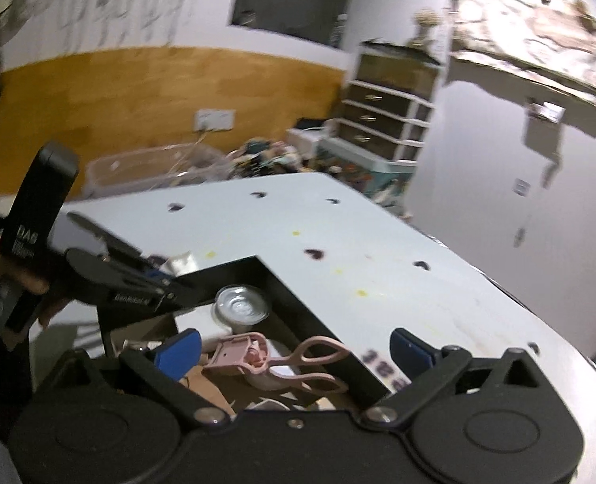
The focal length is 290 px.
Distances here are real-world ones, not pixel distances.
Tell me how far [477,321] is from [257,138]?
1.103m

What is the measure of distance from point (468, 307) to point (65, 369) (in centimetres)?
49.1

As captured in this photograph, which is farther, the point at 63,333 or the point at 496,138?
the point at 496,138

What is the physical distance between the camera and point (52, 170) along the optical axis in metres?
0.121

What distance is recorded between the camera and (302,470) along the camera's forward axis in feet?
0.128

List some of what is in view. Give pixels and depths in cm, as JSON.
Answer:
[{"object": "box", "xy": [298, 314], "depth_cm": 26.8}]

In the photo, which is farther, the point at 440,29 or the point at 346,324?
the point at 440,29

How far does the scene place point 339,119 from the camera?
3.938 feet

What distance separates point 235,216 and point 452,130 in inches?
39.35

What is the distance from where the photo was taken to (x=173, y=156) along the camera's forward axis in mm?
850

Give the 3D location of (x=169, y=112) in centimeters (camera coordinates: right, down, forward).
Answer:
(-49.2, -50.8, 98.3)

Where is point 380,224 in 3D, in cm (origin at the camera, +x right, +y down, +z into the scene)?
(16.9, -3.8, 59.1)

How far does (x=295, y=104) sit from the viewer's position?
4.293ft

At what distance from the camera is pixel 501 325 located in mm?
378

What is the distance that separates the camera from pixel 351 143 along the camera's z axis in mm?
1181

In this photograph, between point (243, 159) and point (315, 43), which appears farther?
point (315, 43)

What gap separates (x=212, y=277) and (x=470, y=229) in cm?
110.5

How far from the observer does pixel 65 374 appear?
0.194 feet
